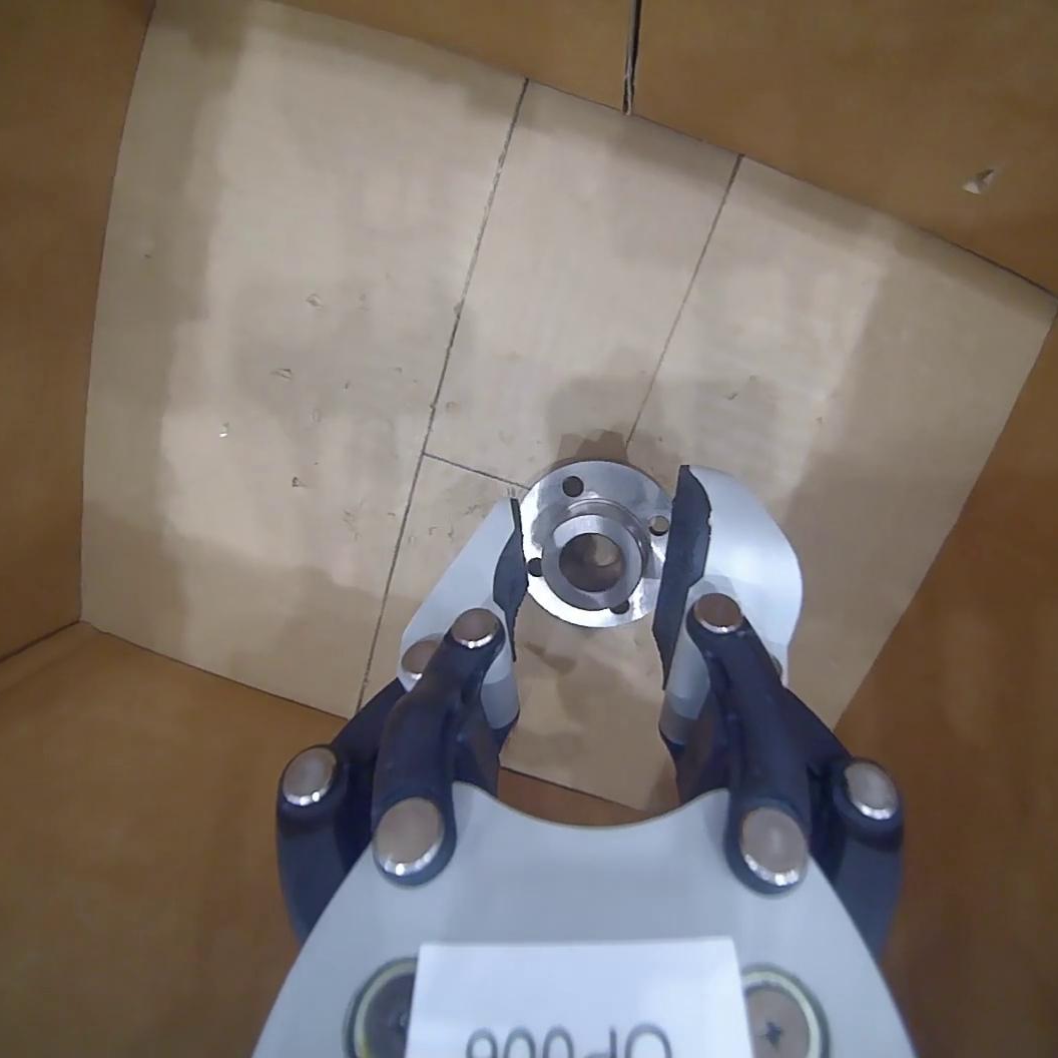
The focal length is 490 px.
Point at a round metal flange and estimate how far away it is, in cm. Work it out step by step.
Position in the image: (595, 519)
Edge pixels: (596, 461), (596, 627)
Apparent size = 627 - 461 = 166 px
Real size ≈ 4.8 cm
Depth = focal length * real size / apparent size = 490 * 4.8 / 166 = 14.2 cm
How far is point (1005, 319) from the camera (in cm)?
14.0
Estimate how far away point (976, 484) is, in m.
0.15
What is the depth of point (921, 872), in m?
0.12
